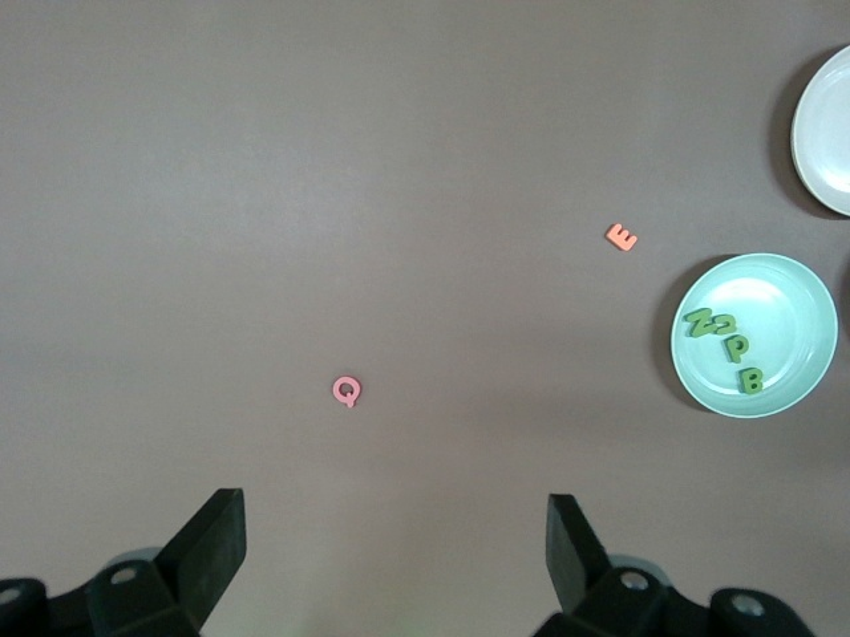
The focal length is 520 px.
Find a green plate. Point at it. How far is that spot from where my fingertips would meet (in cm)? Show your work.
Where the fingertips would meet: at (396, 518), depth ≈ 16.4 cm
Green plate: at (748, 365), depth ≈ 62.7 cm
Ahead = object depth - fingertip depth = 62.7 - 16.4 = 46.3 cm
Right of the fingertips ≈ 40.2 cm
Down from the fingertips ≈ -1.1 cm
Total distance = √(ahead² + right² + down²) = √(46.3² + 40.2² + (-1.1)²) = 61.3 cm
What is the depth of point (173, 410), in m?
0.639
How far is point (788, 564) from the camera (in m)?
0.670
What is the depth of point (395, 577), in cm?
67.1
